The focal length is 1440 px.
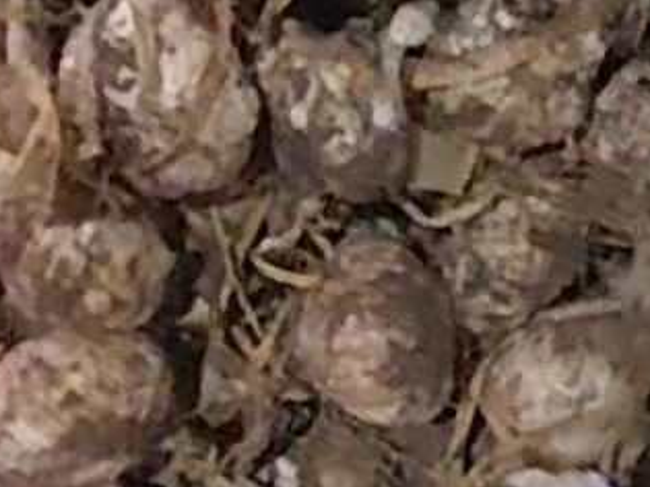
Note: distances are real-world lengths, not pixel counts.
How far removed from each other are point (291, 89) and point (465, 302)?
0.095 metres

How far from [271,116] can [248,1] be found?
0.033 metres

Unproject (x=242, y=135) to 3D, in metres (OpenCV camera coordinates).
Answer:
(-0.021, -0.028, 0.380)

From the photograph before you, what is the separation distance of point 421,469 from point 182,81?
0.192 meters

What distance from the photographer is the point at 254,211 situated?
42.1 cm

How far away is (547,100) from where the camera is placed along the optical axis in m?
0.413

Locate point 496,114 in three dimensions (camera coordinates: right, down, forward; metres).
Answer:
(0.050, -0.037, 0.412)

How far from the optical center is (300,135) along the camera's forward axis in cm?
38.5

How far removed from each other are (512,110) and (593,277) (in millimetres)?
73

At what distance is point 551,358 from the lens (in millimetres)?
461

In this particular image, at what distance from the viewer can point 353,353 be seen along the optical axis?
0.415m

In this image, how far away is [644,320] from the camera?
0.455 meters

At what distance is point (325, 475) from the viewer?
0.488 meters

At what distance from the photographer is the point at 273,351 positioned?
43.7 cm

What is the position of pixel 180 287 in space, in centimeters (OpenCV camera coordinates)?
(-4.3, 1.3, 44.2)

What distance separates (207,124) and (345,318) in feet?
0.254

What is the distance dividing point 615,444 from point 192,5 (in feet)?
0.663

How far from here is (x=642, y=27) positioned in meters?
0.452
